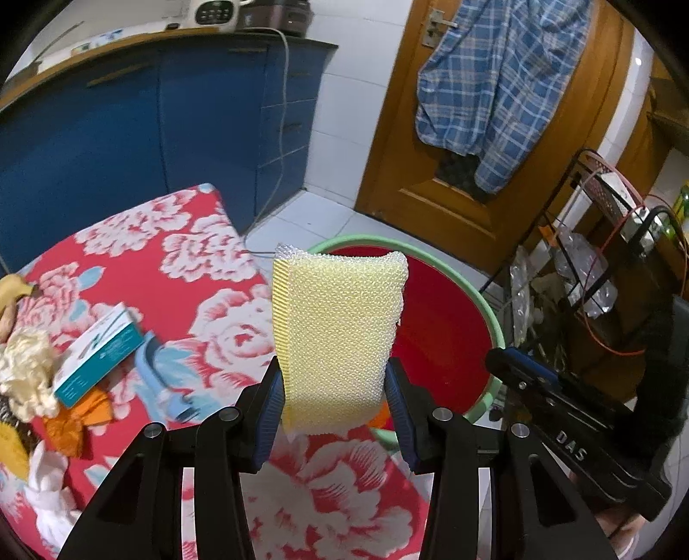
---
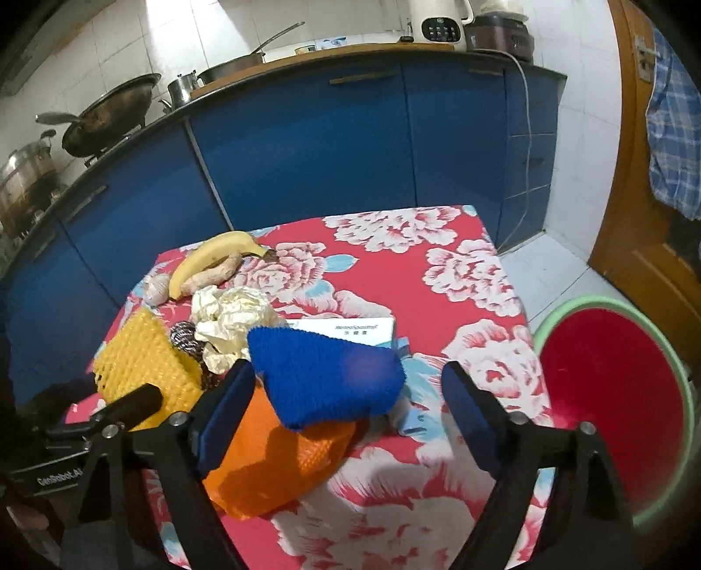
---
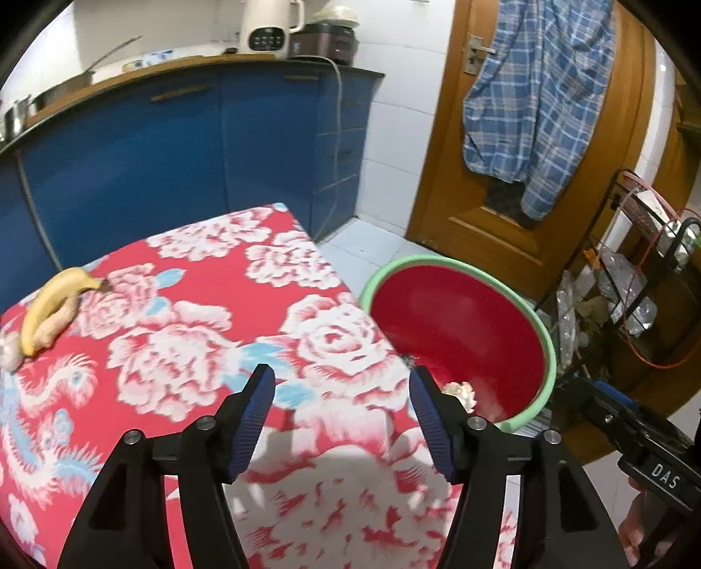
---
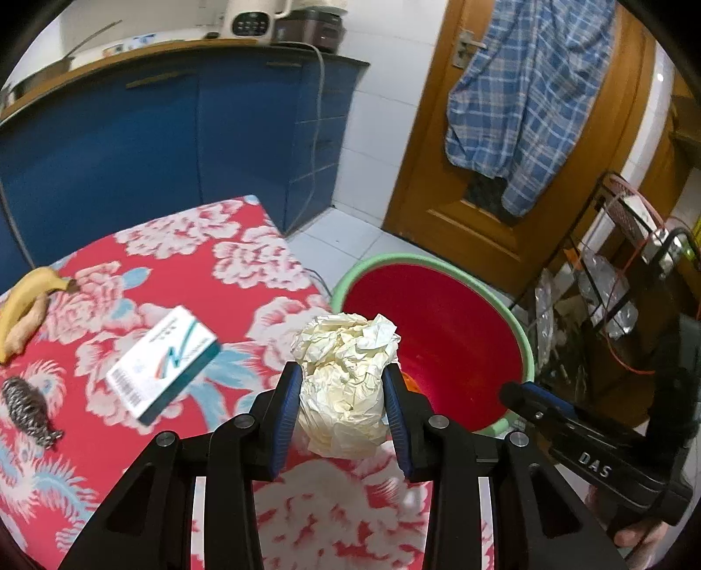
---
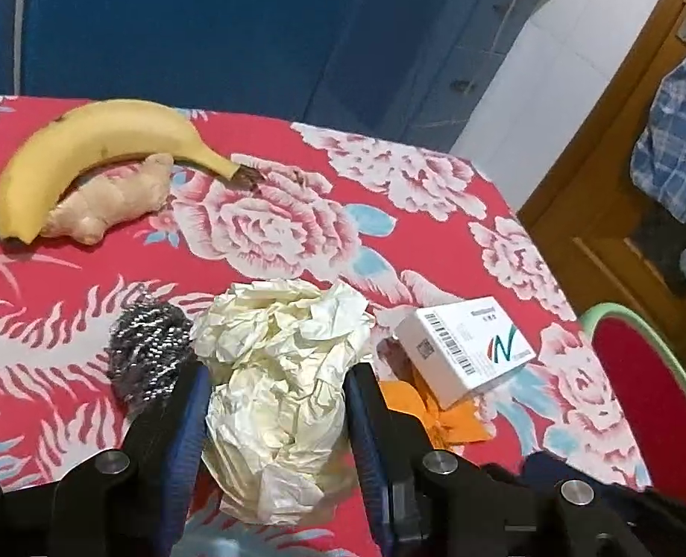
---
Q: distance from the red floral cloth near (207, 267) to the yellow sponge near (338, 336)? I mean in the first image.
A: That's roughly 0.180m.
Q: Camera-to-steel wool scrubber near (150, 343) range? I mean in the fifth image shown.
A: The steel wool scrubber near (150, 343) sits about 0.153m away.
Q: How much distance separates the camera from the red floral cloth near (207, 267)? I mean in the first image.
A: That's 0.228m.
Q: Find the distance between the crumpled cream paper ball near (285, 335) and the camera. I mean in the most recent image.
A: It's about 0.118m away.
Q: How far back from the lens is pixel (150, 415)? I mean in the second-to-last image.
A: About 0.140m.
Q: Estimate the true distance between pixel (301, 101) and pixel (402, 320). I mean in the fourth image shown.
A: It comes to 0.777m.
